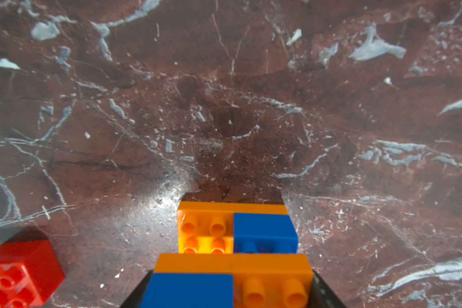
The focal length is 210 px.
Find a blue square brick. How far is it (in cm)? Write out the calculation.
Pixel: (184, 300)
Edges: (142, 300), (233, 302)
Apparent size = sqrt((233 - 142)^2 + (302 - 300)^2) = 91 px
Real size: about 3.2 cm
Distance from the camera = focal length * real size / apparent size = 210 * 3.2 / 91 = 7.4 cm
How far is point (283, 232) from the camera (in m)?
0.106
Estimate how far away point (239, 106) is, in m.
0.110
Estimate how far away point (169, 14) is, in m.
0.096
